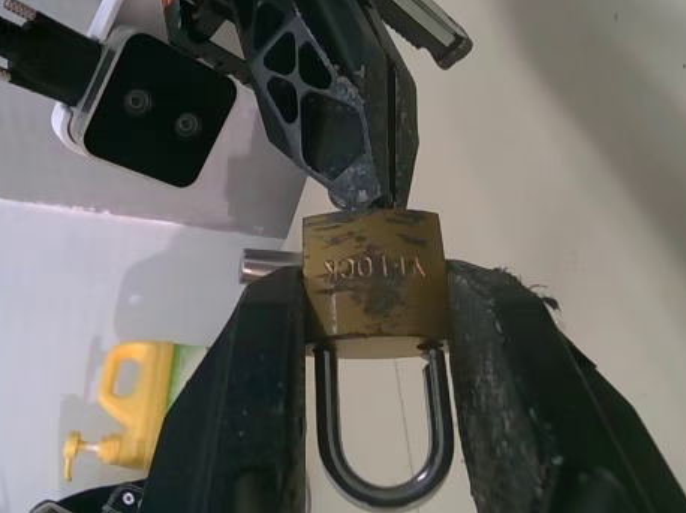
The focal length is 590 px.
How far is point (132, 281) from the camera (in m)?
0.778
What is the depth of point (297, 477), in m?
0.063
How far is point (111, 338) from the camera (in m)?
0.718
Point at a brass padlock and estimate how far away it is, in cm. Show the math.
Position in the image: (375, 263)
Opposite edges: (374, 211), (383, 510)
Size in the image = sqrt((383 - 374)**2 + (510 - 211)**2) = 299 px
Real size ~ 4.7 cm
Depth = focal length * real size / size in the image = 590 * 4.7 / 299 = 9.3 cm
